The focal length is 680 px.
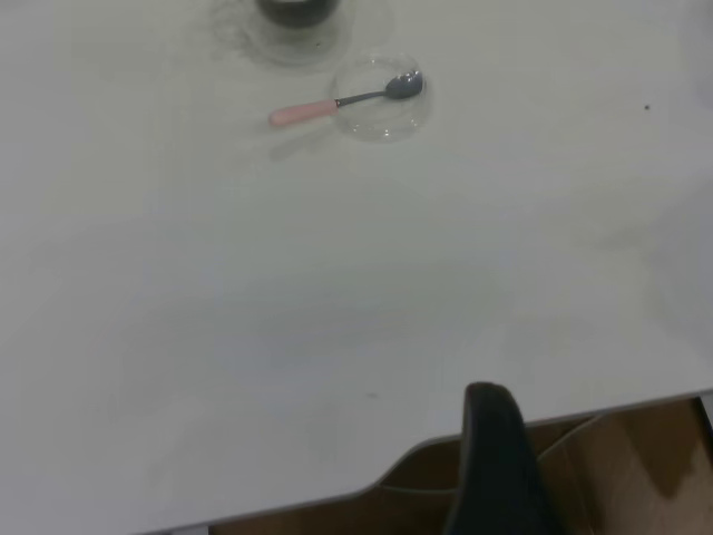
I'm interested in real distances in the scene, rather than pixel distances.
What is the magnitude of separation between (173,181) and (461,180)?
228mm

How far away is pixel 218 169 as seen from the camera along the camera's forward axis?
54.6cm

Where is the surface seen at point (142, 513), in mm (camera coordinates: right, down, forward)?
(-141, 151, 437)

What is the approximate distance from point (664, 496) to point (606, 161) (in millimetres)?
865

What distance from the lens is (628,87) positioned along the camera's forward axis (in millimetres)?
576

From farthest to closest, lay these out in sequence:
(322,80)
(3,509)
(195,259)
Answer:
(322,80)
(195,259)
(3,509)

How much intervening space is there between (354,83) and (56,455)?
36.6cm

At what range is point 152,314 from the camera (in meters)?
0.494

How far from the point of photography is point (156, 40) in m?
0.601

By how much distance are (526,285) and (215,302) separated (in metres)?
0.228

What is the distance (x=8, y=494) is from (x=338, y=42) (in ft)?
1.414

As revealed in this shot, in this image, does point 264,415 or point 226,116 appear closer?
point 264,415

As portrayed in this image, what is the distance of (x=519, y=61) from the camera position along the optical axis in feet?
1.933

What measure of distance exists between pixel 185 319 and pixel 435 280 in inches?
7.23

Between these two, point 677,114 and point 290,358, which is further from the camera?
point 677,114

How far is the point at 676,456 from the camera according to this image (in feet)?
4.003

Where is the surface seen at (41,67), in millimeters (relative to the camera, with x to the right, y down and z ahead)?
(-275, -178, 589)

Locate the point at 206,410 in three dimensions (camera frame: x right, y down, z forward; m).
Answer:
(-0.107, 0.092, 0.464)

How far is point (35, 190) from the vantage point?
0.537 metres

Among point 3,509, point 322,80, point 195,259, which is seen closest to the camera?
point 3,509

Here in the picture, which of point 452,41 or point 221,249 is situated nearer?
point 221,249

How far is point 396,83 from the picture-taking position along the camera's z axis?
57.7 centimetres

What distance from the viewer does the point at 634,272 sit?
50.7 centimetres
